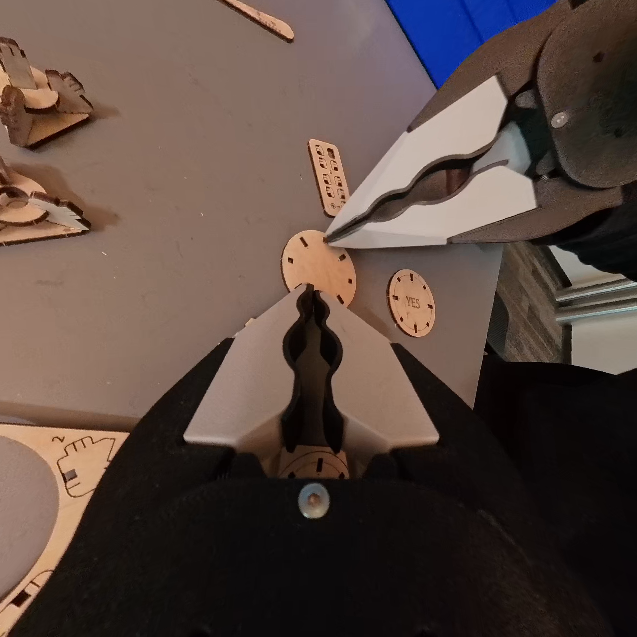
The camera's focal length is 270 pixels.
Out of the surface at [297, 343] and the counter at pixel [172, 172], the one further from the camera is the counter at pixel [172, 172].
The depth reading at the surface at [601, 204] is 12 centimetres.
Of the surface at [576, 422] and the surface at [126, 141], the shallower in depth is the surface at [126, 141].
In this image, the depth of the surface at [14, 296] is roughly 9 centimetres.
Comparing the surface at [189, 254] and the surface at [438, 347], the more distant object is the surface at [438, 347].
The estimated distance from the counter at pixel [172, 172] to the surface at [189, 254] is 4 centimetres.
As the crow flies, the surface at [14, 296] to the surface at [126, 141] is 8 centimetres.
